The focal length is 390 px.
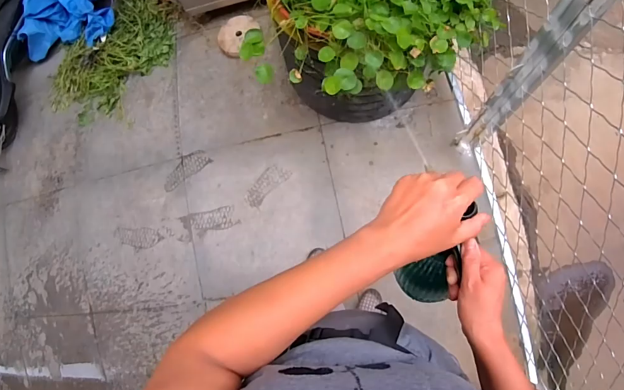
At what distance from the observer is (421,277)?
0.517m

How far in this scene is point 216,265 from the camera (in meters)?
1.499

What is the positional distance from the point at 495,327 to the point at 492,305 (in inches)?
1.09

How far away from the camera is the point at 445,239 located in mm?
367

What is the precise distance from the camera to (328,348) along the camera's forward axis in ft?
1.323

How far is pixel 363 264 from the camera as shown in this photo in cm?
36.3

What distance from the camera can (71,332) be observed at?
1.499 m

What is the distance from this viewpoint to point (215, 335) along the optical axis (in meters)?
0.348

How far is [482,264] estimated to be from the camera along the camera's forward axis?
0.420 meters

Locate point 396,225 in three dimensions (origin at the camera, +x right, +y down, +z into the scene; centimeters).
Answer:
(8.0, 2.9, 36.6)

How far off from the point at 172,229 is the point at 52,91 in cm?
111.0

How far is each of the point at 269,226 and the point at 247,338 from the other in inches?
46.47

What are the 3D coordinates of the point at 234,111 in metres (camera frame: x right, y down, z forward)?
(-0.328, -0.342, 1.576)

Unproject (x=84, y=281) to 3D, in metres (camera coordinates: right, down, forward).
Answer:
(-1.038, 0.408, 1.512)

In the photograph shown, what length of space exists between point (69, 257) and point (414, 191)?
178.1cm

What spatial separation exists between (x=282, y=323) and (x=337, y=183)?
1164mm

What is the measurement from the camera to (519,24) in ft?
5.492
